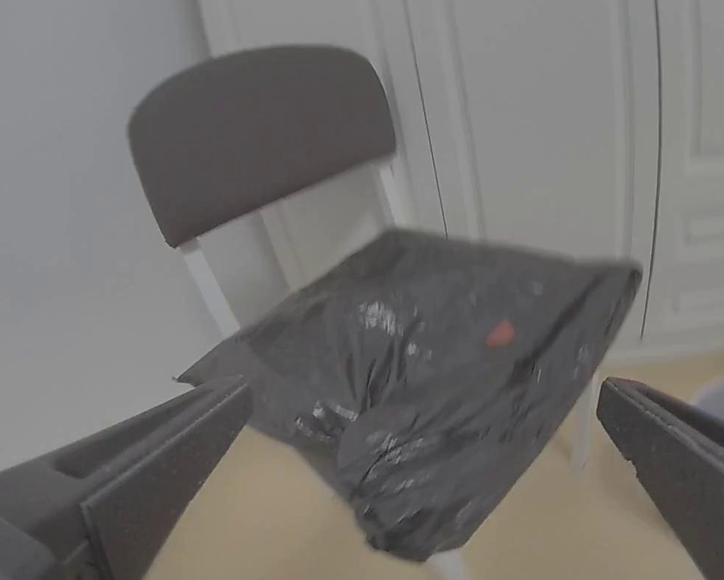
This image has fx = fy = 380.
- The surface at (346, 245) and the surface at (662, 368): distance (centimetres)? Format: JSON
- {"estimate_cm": 78}
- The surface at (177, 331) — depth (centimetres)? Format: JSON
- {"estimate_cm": 87}
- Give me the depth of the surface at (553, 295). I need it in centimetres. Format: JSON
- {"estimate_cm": 40}
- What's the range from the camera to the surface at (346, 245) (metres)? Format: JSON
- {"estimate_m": 0.79}
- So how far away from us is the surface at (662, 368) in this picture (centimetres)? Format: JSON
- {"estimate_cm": 74}
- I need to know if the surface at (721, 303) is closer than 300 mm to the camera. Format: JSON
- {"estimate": false}
